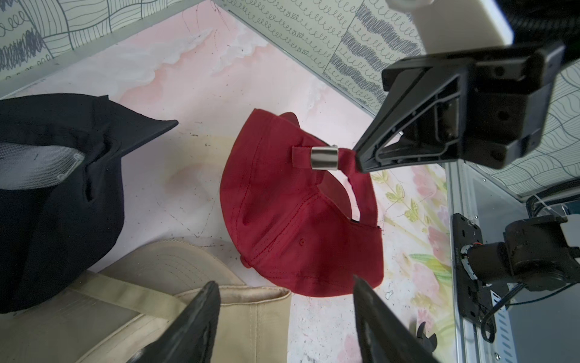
Question: If you crop this photo a little at a time from the bottom edge, which of the silver buckle or the red cap at pixel (x=297, y=236) gets cut off first?
Answer: The red cap.

Question: First claim: the red cap at pixel (x=297, y=236) is closer to the camera than the silver buckle. Second claim: the silver buckle is closer to the camera than the red cap at pixel (x=297, y=236). Which should be rejected, the second claim or the first claim?
Answer: The first claim.

Question: If the camera were focused on the silver buckle, would switching to the red cap at pixel (x=297, y=236) mean focusing nearer?
Answer: No.

Question: If the photo is cropped starting at the upper edge, would the red cap at pixel (x=297, y=236) be removed before the silver buckle?
Answer: No.

